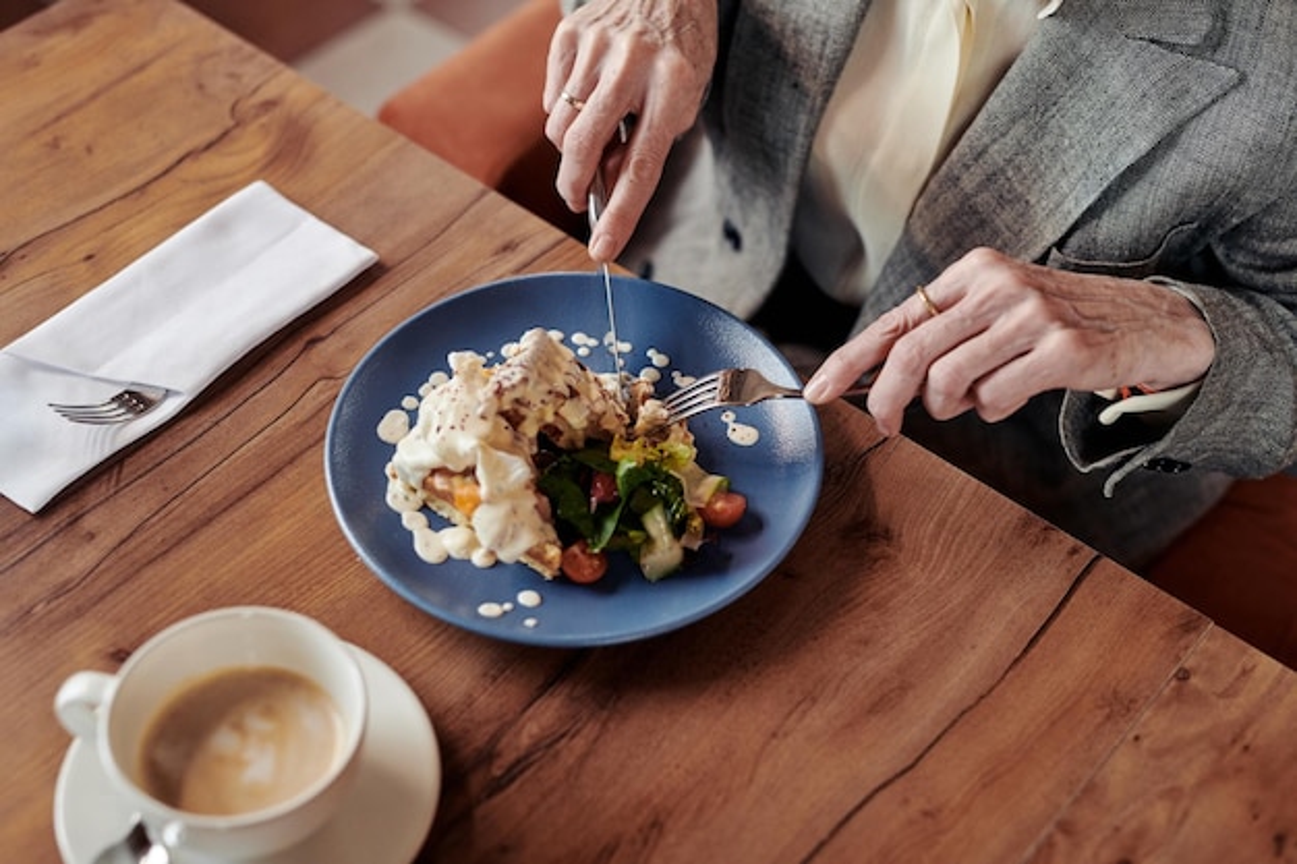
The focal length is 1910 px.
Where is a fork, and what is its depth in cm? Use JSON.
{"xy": [738, 392], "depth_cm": 100.3}
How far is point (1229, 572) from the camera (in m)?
1.21
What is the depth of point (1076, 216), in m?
1.10
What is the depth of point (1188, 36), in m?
1.06
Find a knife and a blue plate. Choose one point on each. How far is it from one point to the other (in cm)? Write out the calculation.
Knife: at (608, 276), depth ≈ 105.4 cm
Blue plate: at (624, 585), depth ≈ 93.8 cm
Gap in the image plane ≈ 16.2 cm
Depth gap = 105.4 − 93.8 = 11.6 cm
Straight-line distance = √(gap in the image plane² + depth gap²) = √(16.2² + 11.6²) = 19.9 cm
